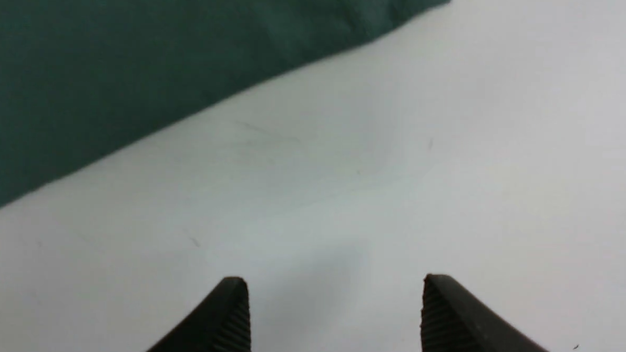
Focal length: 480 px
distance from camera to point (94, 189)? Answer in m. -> 0.17 metres, roughly.
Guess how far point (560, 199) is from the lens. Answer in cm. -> That's 15 centimetres.
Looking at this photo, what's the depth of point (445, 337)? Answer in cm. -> Approximately 10 centimetres.
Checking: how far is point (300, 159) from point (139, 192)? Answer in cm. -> roughly 6 centimetres
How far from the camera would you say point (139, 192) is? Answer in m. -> It's 0.17 metres away.
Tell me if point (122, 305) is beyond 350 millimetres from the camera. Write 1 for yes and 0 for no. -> 0
